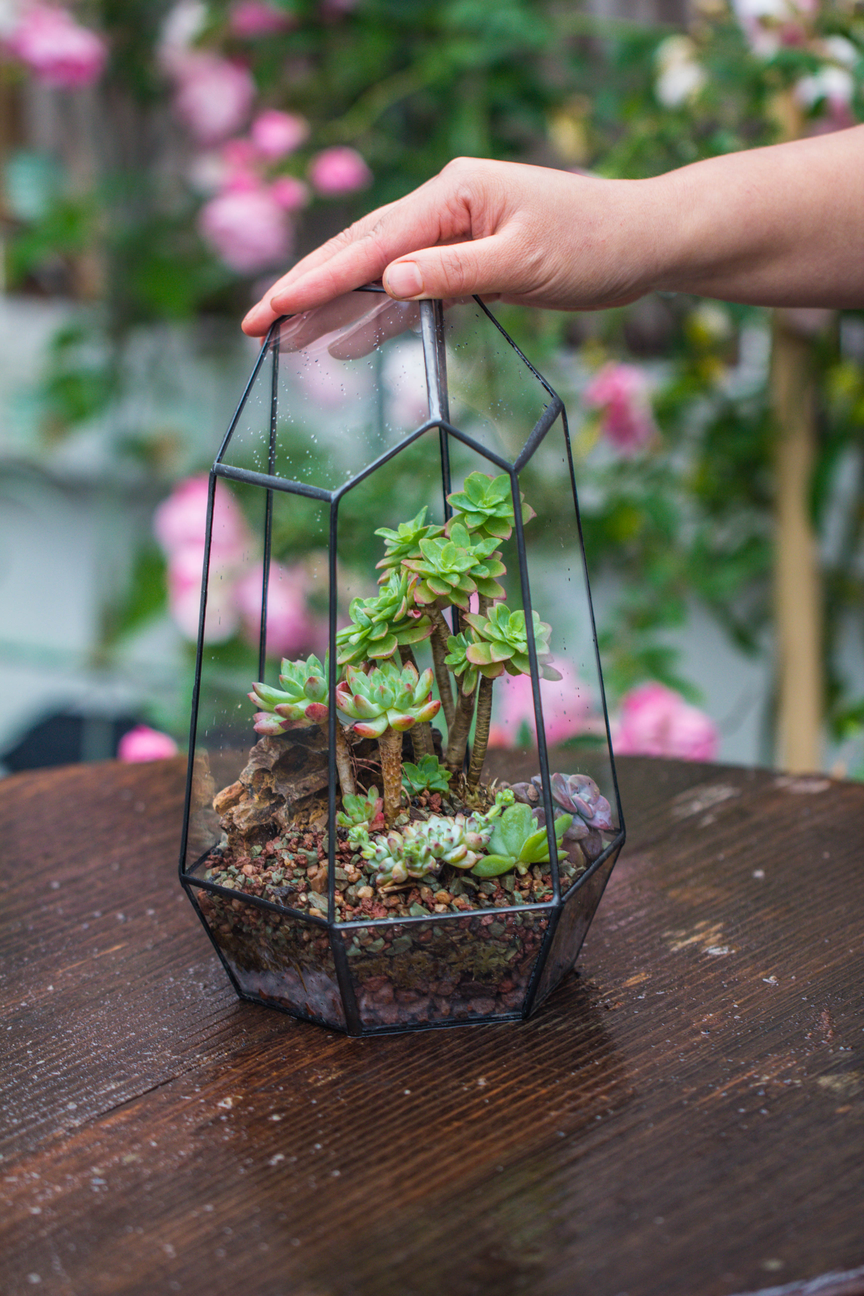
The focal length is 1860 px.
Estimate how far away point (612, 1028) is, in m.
0.675
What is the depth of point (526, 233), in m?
0.713
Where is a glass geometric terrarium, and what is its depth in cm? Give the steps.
Location: (398, 679)
Edge pixels: (398, 306), (403, 1027)
Size in pixels = √((403 − 398)² + (1027 − 306)²) = 721 px
True size ≈ 26.7 cm
Depth = focal length × true size / size in pixels = 1860 × 26.7 / 721 = 68.9 cm
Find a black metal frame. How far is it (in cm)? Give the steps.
Location: (334, 497)
Edge pixels: (381, 289), (391, 1030)
Size in pixels = √((391 − 381)² + (1030 − 289)²) = 741 px
True size ≈ 26.8 cm
Depth = focal length × true size / size in pixels = 1860 × 26.8 / 741 = 67.3 cm
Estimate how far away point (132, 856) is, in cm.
84.4
